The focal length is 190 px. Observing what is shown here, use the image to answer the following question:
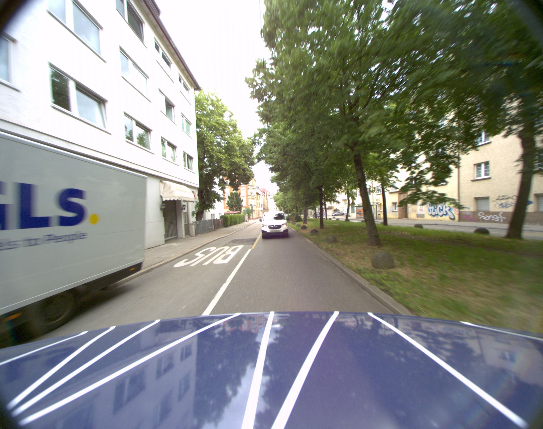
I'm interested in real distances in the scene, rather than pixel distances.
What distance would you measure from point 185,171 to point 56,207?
1221 cm

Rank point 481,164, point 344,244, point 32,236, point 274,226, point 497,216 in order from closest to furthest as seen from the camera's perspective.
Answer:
point 32,236, point 344,244, point 274,226, point 497,216, point 481,164

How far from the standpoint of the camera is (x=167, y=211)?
1158cm

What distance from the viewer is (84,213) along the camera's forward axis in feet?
10.6

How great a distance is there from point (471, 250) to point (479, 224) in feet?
49.4

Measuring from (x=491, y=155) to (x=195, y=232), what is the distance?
25.8 meters

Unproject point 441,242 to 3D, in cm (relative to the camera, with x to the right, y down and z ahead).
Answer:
(646, 98, 730)

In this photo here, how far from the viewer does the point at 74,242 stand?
3059 millimetres

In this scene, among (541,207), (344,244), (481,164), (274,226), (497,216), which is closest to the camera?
(344,244)

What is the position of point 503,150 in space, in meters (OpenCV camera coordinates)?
(18.32, -5.20, 15.12)

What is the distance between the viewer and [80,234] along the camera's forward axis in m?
3.15

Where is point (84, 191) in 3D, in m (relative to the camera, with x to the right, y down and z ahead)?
(-3.16, -0.41, 3.20)

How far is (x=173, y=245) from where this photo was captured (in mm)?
11369

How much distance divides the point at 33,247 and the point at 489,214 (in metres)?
25.8

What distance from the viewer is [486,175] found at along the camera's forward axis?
16.8 meters

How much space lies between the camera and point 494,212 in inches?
627

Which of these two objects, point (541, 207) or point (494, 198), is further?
point (494, 198)

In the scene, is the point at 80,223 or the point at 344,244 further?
the point at 344,244

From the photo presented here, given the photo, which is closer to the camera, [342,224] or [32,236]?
[32,236]

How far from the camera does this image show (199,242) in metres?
12.3

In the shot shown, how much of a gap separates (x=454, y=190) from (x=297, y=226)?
53.7 feet

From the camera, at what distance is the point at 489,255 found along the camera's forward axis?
5210 millimetres

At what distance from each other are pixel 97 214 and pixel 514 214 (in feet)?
39.6
